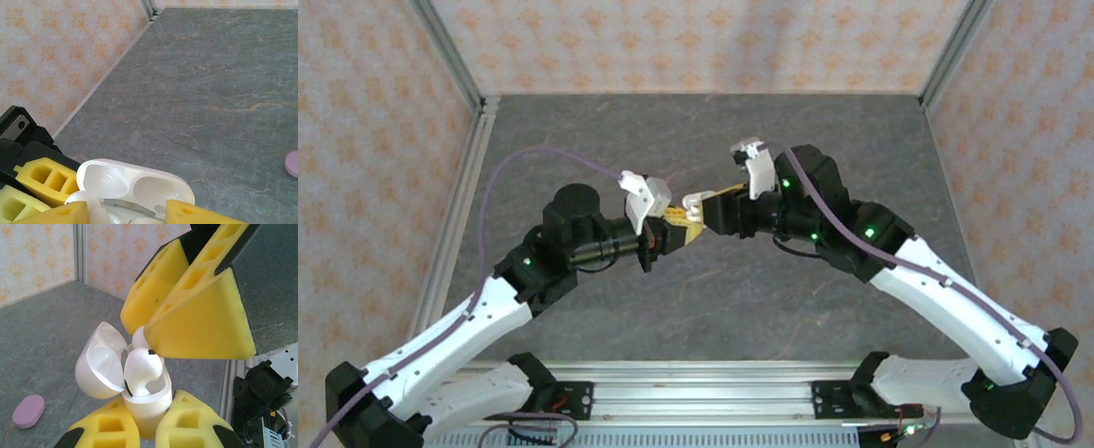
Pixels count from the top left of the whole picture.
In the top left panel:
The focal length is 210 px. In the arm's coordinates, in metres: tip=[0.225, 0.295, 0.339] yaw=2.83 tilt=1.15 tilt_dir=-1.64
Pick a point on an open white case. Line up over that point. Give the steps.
Open white case: at (134, 183)
Spot straight below the gripper: (136, 215)
Offset right in the picture ≈ 0.002 m
Offset up in the picture ≈ 0.013 m
Picture right, in the arm's axes = (cos(yaw), sin(yaw)) = (cos(2.83), sin(2.83)) = (-0.952, 0.307)
Picture up, in the arm's axes = (-sin(yaw), cos(yaw)) = (-0.307, -0.952)
Move = offset right × picture right + offset up × picture up = 0.002 × (-0.952, 0.307) + 0.013 × (-0.307, -0.952) = (-0.006, -0.012) m
New position = tip + move = (0.225, 0.295) + (-0.006, -0.012) = (0.219, 0.283) m
Distance to move = √((-0.006)² + (-0.012)²) = 0.013 m
Lined up before the move (within 0.02 m)? 0.013 < 0.02, so yes
